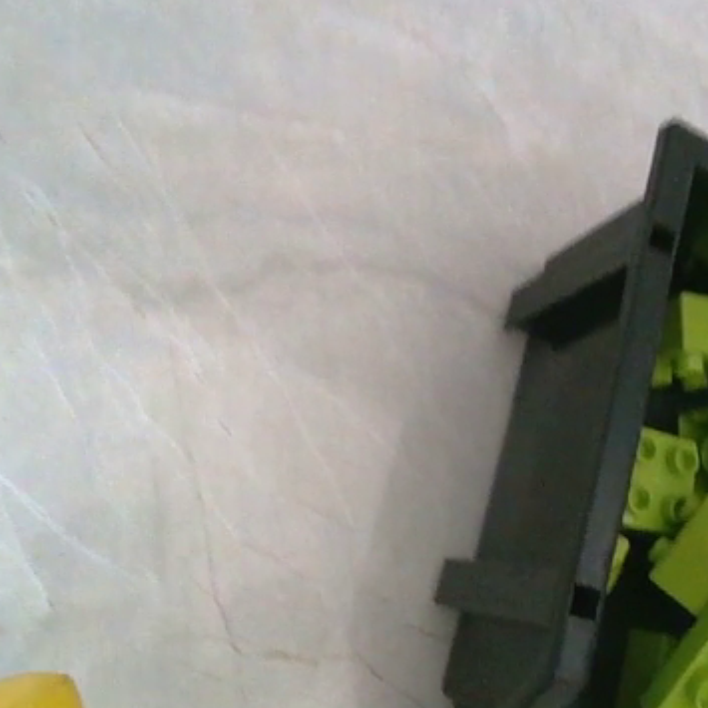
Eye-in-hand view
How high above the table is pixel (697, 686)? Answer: 40 millimeters
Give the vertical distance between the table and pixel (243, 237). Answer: 0 millimeters
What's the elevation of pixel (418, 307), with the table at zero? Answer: 0 millimeters
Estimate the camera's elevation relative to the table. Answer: 226 millimeters
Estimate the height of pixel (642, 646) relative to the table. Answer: 18 millimeters
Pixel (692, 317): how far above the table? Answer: 33 millimeters
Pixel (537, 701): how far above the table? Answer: 74 millimeters
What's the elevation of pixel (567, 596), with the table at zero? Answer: 79 millimeters
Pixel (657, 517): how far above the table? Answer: 25 millimeters
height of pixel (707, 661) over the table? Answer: 40 millimeters
